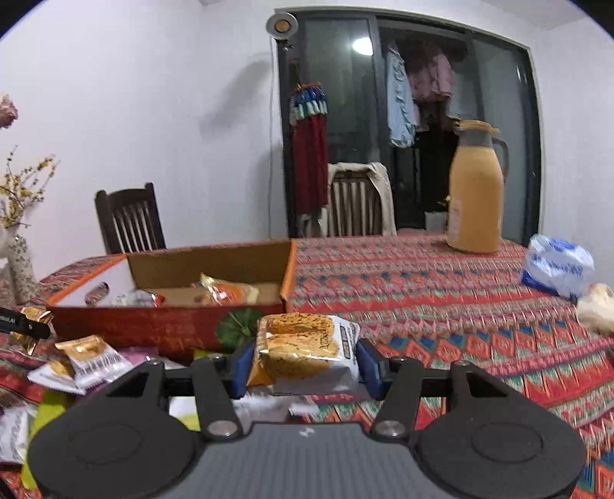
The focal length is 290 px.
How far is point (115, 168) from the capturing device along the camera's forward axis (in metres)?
0.930

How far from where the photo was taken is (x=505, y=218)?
205.5 cm

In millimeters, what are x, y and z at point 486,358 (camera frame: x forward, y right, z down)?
(240, 180, 83)

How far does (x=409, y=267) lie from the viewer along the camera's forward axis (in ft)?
1.661

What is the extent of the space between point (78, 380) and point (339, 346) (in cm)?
23.7

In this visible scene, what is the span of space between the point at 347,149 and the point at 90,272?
186.9 cm

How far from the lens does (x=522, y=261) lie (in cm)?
50.5

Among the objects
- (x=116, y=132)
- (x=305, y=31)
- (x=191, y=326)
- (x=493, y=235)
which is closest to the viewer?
(x=191, y=326)

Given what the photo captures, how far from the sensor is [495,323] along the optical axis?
29.8 cm

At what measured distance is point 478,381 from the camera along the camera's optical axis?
0.074m

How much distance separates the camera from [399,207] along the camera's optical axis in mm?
3245

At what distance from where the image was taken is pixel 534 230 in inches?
78.63

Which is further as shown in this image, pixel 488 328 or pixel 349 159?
pixel 349 159

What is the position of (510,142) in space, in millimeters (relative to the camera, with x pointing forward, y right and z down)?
(1801, 1745, -1166)

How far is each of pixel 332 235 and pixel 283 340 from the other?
1616mm

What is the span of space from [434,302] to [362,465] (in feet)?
1.185

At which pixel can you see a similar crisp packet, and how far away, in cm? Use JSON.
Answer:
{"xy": [307, 353], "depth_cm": 11.2}

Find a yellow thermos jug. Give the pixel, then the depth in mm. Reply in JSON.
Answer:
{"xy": [476, 192], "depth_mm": 531}

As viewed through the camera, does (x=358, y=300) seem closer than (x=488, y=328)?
No
